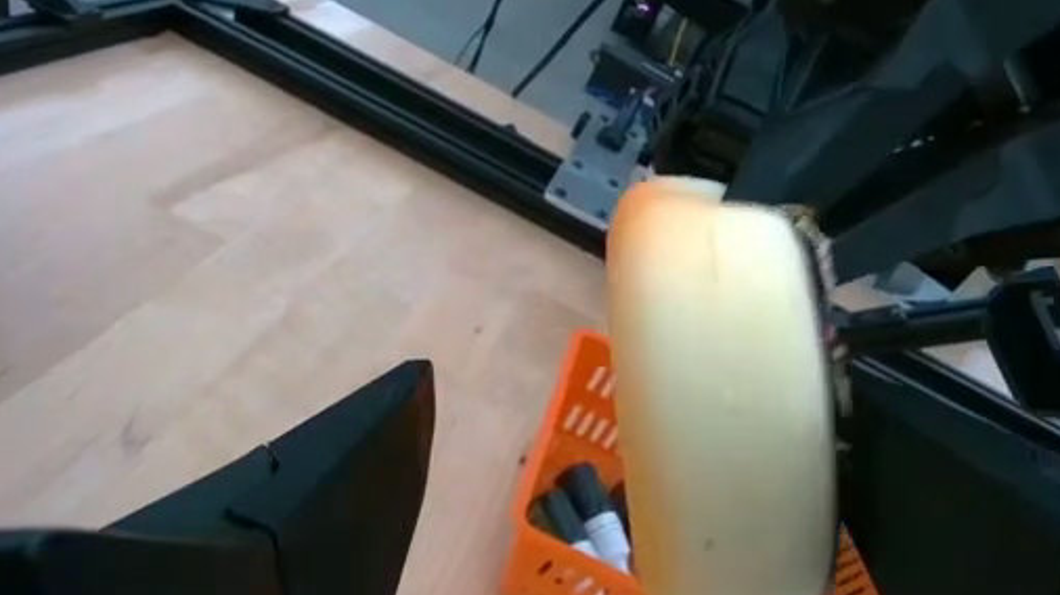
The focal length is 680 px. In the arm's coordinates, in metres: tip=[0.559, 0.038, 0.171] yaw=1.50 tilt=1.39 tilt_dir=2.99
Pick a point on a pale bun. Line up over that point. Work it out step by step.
Pale bun: at (725, 403)
Spot straight below the gripper: (619, 382)
Error right in the picture ≈ 0.006 m
Error up in the picture ≈ -0.017 m
Picture right, in the arm's axes = (cos(yaw), sin(yaw)) = (cos(1.50), sin(1.50)) = (0.071, 0.997)
Picture up, in the arm's axes = (-sin(yaw), cos(yaw)) = (-0.997, 0.071)
Move = error right * picture right + error up * picture up = 0.006 * (0.071, 0.997) + (-0.017) * (-0.997, 0.071) = (0.017, 0.005) m
Target = tip + move = (0.559, 0.038) + (0.017, 0.005) = (0.576, 0.043) m
Distance to move = sqrt(0.017^2 + 0.005^2) = 0.018 m
Lined up to begin with (within 0.02 m)? 0.018 < 0.02, so yes
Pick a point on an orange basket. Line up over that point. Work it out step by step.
Orange basket: at (562, 585)
Spot straight below the gripper: (619, 382)
Error right in the picture ≈ 0.047 m (as if seen from straight overhead; perspective puts the point's pixel left of the landing spot)
Error up in the picture ≈ 0.054 m (as if seen from straight overhead; perspective puts the point's pixel below the landing spot)
Picture right, in the arm's axes = (cos(yaw), sin(yaw)) = (cos(1.50), sin(1.50)) = (0.071, 0.997)
Picture up, in the arm's axes = (-sin(yaw), cos(yaw)) = (-0.997, 0.071)
Move = error right * picture right + error up * picture up = 0.047 * (0.071, 0.997) + 0.054 * (-0.997, 0.071) = (-0.051, 0.051) m
Target = tip + move = (0.559, 0.038) + (-0.051, 0.051) = (0.508, 0.089) m
Distance to move = sqrt((-0.051)^2 + 0.051^2) = 0.072 m
Lined up to begin with (within 0.02 m)? 0.072 >= 0.02, so no
